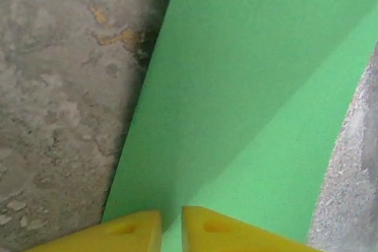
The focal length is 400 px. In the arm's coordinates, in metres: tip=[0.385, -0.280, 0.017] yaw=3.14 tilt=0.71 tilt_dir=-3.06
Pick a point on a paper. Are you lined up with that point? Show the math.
Paper: pixel (266, 58)
Going straight down, the gripper lands at: (163, 227)
Error right in the image ≈ 0.032 m
Error up in the image ≈ 0.034 m
Image right, in the arm's axes = (cos(yaw), sin(yaw)) = (cos(3.14), sin(3.14)) = (-1.000, 0.002)
Image up, in the arm's axes = (-sin(yaw), cos(yaw)) = (-0.002, -1.000)
Move = error right × image right + error up × image up = 0.032 × (-1.000, 0.002) + 0.034 × (-0.002, -1.000) = (-0.032, -0.034) m
Target = tip + move = (0.385, -0.280) + (-0.032, -0.034) = (0.353, -0.314) m
Length of the move = √((-0.032)² + (-0.034)²) = 0.047 m
Lined up (within 0.02 m)? 0.047 ≥ 0.02, so no
